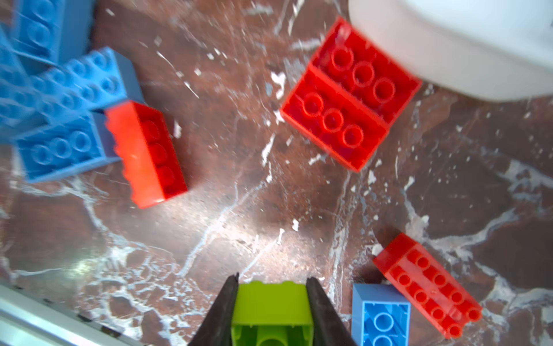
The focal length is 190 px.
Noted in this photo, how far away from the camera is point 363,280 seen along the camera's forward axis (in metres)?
0.16

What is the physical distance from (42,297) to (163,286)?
0.12 meters

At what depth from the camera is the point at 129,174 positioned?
12.8 centimetres

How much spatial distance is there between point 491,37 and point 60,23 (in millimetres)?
239

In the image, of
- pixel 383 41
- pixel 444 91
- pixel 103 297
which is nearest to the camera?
pixel 383 41

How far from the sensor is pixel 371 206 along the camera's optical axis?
15.1 cm

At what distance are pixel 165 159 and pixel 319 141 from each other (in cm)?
11.1

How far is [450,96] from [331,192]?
0.349 feet

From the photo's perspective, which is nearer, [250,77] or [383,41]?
[383,41]

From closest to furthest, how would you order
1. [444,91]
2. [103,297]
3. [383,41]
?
[383,41], [444,91], [103,297]

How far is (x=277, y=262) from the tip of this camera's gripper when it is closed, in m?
0.07

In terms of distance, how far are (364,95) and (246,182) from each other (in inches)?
4.03

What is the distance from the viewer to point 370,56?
12.5 cm

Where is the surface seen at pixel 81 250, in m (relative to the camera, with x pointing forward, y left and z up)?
(0.171, 0.165, -0.062)

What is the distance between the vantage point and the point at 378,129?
0.411 feet

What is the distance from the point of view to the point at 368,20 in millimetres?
113

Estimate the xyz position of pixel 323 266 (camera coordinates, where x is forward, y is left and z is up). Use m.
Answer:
(0.158, -0.044, -0.070)

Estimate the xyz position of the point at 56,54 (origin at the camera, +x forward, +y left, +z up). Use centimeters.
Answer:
(13.3, 14.6, 7.7)

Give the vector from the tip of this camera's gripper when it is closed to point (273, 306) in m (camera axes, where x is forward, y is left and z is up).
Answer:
(-0.016, -0.003, 0.001)

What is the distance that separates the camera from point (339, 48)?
123 millimetres

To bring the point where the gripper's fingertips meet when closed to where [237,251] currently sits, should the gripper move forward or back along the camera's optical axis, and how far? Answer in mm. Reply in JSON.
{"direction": "forward", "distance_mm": 67}

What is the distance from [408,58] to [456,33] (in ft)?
0.12

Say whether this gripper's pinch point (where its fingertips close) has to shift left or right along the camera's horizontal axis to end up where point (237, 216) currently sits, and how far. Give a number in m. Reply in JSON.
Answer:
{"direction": "left", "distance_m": 0.025}

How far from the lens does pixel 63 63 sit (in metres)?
0.14

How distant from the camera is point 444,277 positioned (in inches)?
5.11

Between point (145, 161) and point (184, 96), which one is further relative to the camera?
point (184, 96)
